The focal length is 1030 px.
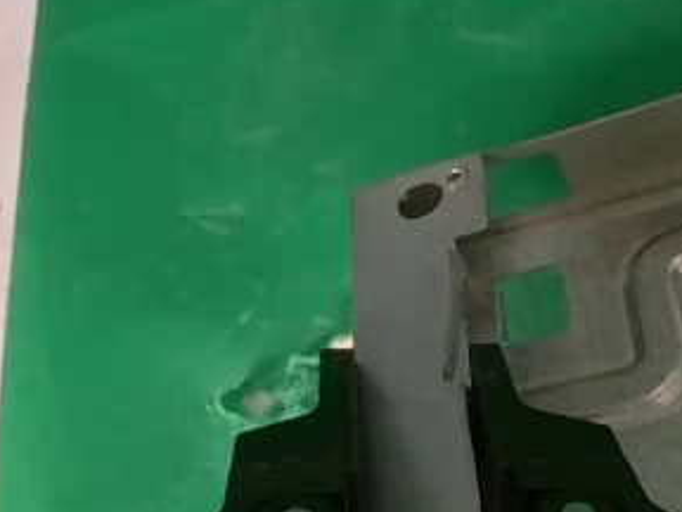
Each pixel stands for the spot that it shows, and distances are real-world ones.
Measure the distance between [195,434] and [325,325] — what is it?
0.135 ft

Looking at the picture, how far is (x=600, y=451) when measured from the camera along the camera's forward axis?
0.133 metres

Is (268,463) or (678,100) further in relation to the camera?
(678,100)

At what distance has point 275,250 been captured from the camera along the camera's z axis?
0.790 ft

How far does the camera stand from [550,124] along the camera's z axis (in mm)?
216

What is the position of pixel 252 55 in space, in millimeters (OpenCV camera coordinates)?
(-22, -49, 263)

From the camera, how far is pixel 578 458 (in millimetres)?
131

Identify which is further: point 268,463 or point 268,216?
point 268,216

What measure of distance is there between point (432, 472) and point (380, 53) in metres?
0.124

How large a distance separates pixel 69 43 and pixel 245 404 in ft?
0.418

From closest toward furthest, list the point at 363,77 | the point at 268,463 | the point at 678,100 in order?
the point at 268,463 → the point at 678,100 → the point at 363,77

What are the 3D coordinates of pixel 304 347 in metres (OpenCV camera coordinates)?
(-0.008, 0.021, 0.229)

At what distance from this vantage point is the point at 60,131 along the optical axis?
291 millimetres

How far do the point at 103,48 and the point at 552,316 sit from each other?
0.524 feet

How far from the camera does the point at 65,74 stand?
297 millimetres

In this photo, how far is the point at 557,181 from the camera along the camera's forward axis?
0.658 feet

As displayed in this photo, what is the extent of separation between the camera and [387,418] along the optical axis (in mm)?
156

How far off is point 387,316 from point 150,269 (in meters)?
0.106

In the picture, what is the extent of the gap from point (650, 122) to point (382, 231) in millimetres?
56

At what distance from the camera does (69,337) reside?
0.266 meters

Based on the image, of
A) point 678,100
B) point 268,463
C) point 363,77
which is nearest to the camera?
point 268,463

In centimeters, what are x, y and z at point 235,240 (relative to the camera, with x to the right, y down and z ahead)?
(-2.5, -0.3, 24.8)

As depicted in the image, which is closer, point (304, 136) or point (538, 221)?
point (538, 221)
